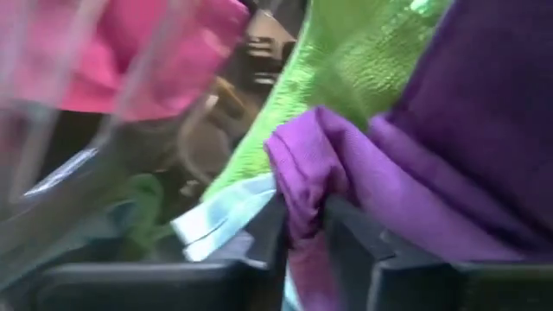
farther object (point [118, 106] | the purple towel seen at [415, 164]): point [118, 106]
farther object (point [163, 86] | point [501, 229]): point [163, 86]
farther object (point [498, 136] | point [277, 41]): point [277, 41]
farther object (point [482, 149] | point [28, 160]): point [28, 160]
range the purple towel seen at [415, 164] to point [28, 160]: 9.6 in
